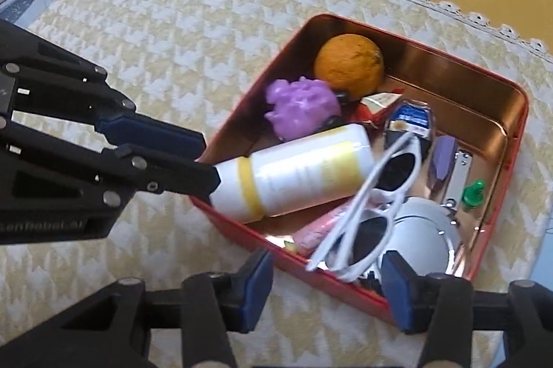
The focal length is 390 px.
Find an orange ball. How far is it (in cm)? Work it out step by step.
Location: (347, 62)
Edges: (323, 45), (381, 85)
Size in the image = sqrt((381 - 323)^2 + (85 - 45)^2) = 70 px
Actual size: about 5.4 cm
Distance = focal length * actual size / size in the image = 390 * 5.4 / 70 = 30.1 cm
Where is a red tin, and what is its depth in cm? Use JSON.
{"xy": [521, 123], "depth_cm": 25.1}
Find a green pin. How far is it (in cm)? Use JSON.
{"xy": [473, 195], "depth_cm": 27.9}
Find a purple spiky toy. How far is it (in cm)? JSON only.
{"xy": [299, 105], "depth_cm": 27.3}
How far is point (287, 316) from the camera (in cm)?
25.9
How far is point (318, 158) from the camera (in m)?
0.24
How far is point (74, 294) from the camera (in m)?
0.27
